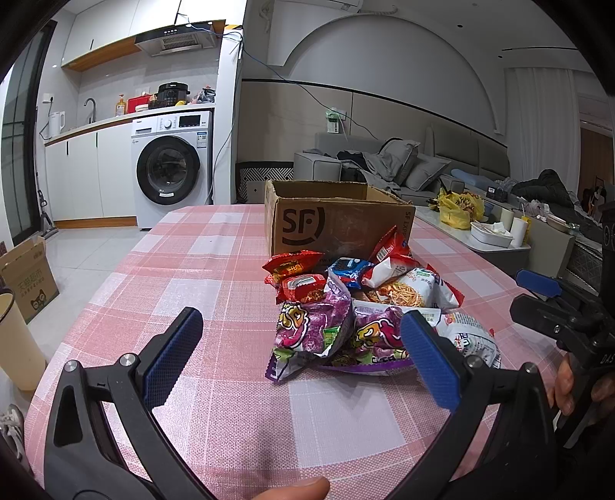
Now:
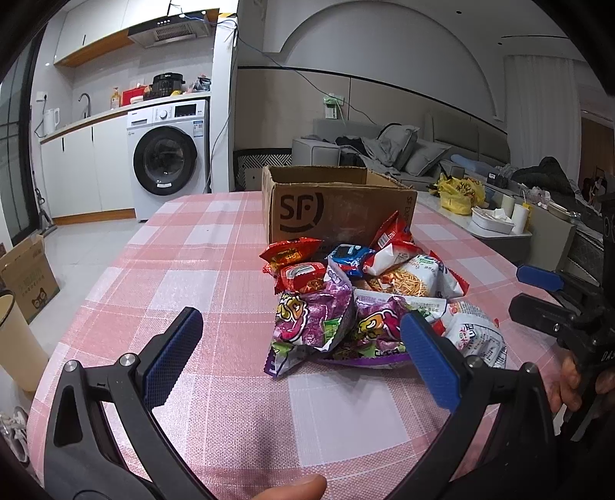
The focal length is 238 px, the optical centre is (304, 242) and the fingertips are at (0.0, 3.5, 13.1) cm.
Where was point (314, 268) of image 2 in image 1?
[314, 279]
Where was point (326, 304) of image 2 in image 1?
[326, 313]
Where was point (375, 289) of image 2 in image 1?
[373, 300]
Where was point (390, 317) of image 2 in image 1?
[387, 326]
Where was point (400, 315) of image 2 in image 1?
[397, 324]
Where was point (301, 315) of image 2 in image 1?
[302, 323]
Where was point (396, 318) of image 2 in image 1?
[392, 327]
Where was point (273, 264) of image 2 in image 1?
[275, 275]
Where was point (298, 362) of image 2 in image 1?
[298, 369]
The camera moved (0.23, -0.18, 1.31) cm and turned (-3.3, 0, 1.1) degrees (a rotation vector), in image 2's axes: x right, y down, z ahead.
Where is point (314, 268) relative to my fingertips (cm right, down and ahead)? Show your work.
Same point in image 1: (314, 279)
Lens distortion: small
With the camera's turn undone = (314, 279) rotated by (3.3, 0, -1.1) degrees = (315, 265)
Parallax in y = 265 - 268 = -3 px, too small to triangulate
Depth by eye ~ 28.0 cm
Right of the camera = (x - centre x) * depth / focal length = (314 - 304) * 28.0 / 238 = 1.2 cm
Down from the camera = (y - centre y) * depth / focal length = (268 - 242) * 28.0 / 238 = 3.1 cm
From the fingertips = (right, down, depth) - fingertips = (1.2, 3.1, 28.0) - (0.0, 3.5, 13.1) = (1.2, -0.4, 14.9) cm
Between the fingers? no
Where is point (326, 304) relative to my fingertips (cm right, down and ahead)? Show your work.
Same point in image 1: (326, 313)
Lens distortion: small
With the camera's turn undone = (326, 313) rotated by (3.3, 0, -1.1) degrees = (327, 298)
Parallax in y = 298 - 304 = -6 px, too small to triangulate
Depth by eye ~ 22.4 cm
Right of the camera ~ 2.2 cm
Down from the camera ~ 6.0 cm
From the fingertips = (right, down, depth) - fingertips = (2.2, 6.0, 22.4) - (0.0, 3.5, 13.1) = (2.2, 2.5, 9.3) cm
Between the fingers? no
